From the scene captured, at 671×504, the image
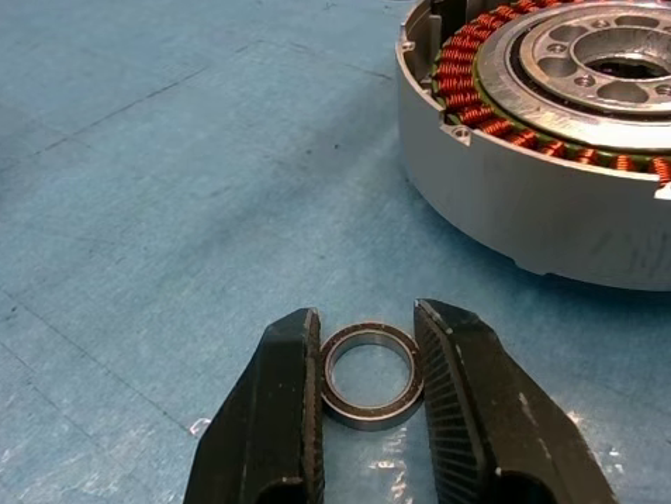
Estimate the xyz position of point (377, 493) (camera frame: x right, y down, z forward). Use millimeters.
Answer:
(7, 39, 90)

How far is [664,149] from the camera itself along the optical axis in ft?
0.322

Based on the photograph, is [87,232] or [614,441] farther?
[87,232]

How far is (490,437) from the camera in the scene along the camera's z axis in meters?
0.065

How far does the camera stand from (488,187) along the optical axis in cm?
10.3

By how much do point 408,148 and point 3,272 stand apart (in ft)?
0.326

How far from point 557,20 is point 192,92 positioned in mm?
107

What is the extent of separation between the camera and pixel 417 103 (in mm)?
110

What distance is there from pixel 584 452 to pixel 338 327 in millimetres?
56

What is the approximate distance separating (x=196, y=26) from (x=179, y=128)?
6.3 cm

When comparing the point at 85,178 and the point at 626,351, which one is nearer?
the point at 626,351

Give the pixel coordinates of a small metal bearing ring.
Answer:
(370, 373)

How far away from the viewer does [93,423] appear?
4.00 inches

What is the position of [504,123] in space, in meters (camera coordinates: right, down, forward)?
(0.033, -0.025, 0.110)

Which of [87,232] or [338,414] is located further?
[87,232]

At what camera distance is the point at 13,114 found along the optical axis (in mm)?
175

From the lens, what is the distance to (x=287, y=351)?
0.084m

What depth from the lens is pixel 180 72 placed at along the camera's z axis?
183mm
